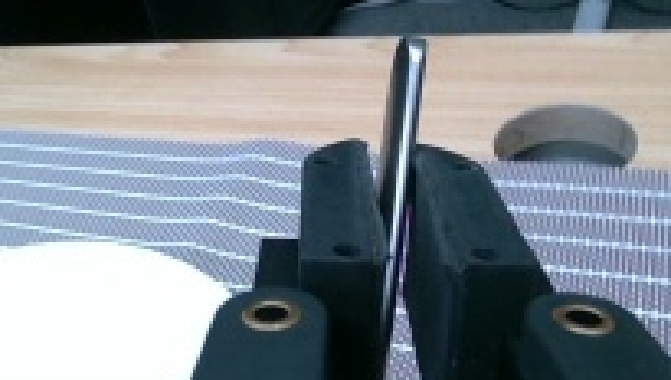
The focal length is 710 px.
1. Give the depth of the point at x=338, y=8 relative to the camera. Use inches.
Close to 70.2 inches.
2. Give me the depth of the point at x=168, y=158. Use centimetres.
The depth is 30.7 centimetres.
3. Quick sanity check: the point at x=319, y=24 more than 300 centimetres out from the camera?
no
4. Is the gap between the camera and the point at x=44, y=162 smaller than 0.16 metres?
no
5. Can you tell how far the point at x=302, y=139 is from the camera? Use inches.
About 11.7 inches from the camera.
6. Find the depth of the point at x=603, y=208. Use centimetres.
Roughly 22.9 centimetres.
